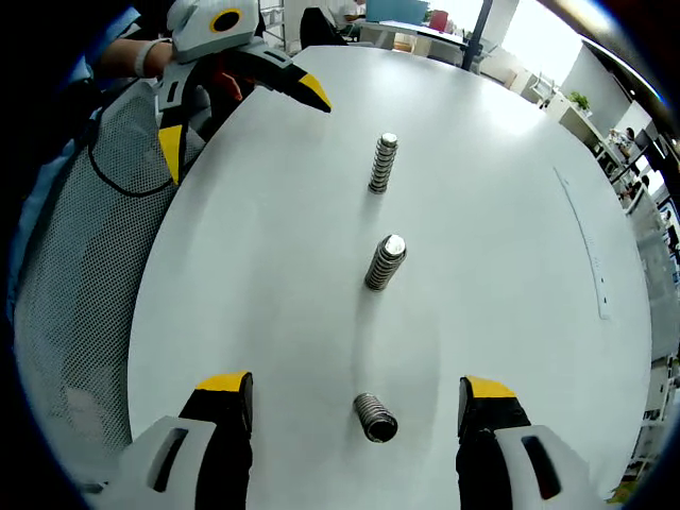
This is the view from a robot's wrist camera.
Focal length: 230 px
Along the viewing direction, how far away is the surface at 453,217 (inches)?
Roughly 7.7 inches
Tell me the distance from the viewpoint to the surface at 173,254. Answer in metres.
Roughly 0.164 metres
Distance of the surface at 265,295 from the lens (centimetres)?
Roughly 15.8 centimetres
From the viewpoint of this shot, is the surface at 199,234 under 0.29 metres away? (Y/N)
Y
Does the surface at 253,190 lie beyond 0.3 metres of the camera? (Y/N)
N
